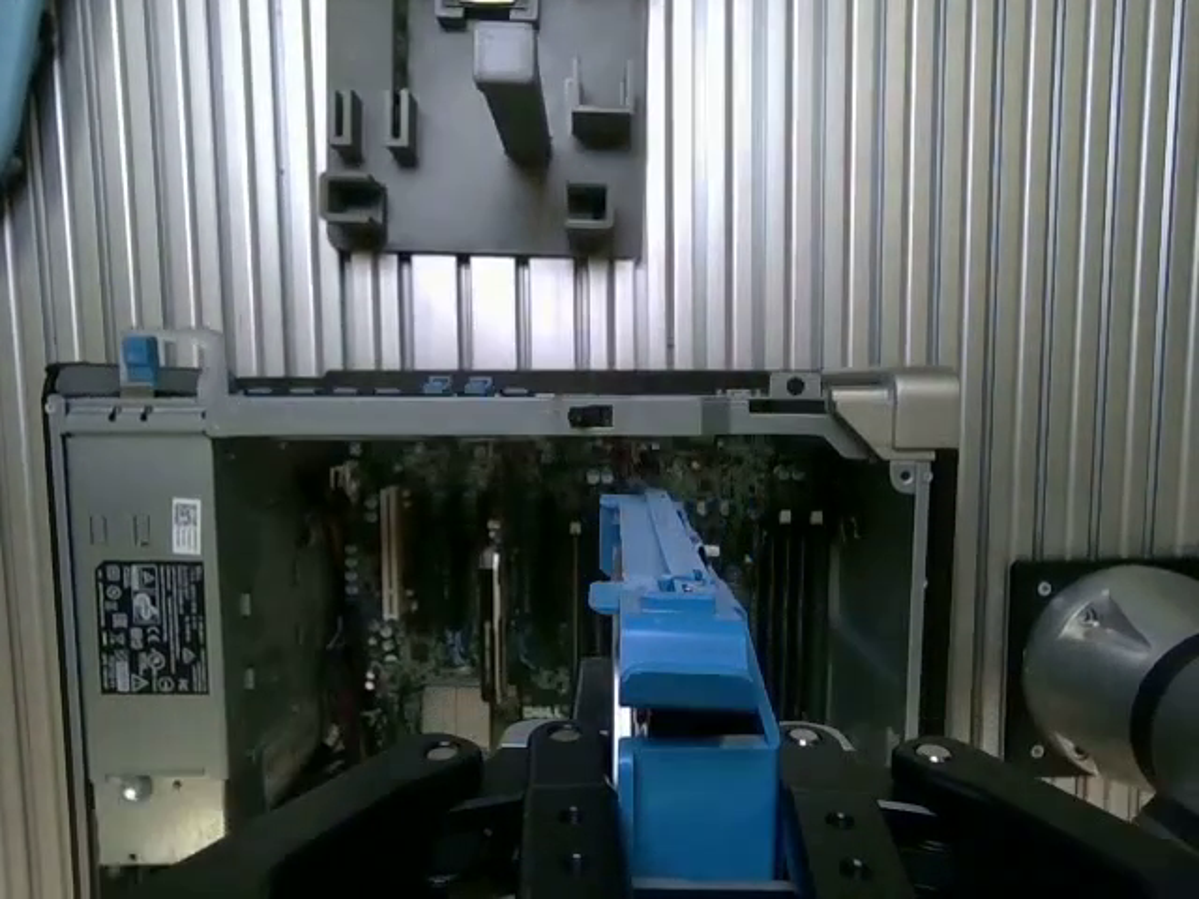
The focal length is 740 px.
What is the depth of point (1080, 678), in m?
0.475
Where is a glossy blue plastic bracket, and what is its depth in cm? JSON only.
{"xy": [697, 795], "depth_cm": 9.4}
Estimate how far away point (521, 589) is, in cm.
48.6
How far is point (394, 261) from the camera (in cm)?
48.7
